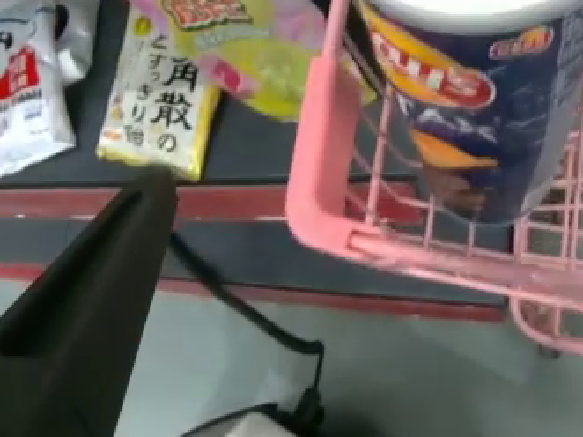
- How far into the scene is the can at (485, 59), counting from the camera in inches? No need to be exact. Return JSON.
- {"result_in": 5}
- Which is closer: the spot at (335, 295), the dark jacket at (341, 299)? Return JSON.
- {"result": null}
